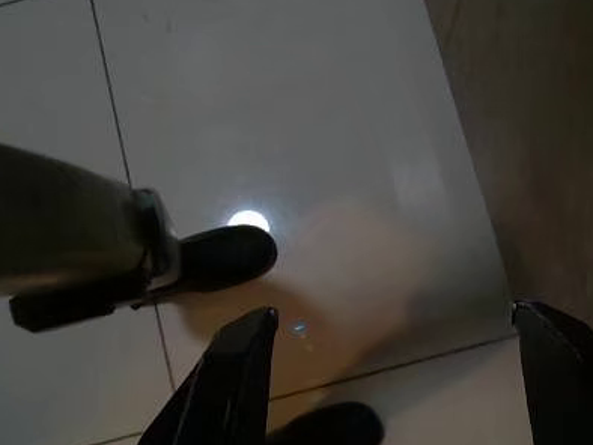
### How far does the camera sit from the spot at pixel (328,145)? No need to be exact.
Somewhere near 70 cm.

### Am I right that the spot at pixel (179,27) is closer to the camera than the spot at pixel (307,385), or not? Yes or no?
No.

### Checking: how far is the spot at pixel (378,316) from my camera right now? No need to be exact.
Depth: 65 cm.

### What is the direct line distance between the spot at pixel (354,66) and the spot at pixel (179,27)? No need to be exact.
Close to 22 cm.

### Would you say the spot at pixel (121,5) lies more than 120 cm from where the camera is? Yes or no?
No.

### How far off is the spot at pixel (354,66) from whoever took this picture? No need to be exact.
About 71 cm.

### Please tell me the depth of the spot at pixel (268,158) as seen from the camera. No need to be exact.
Estimated at 71 cm.

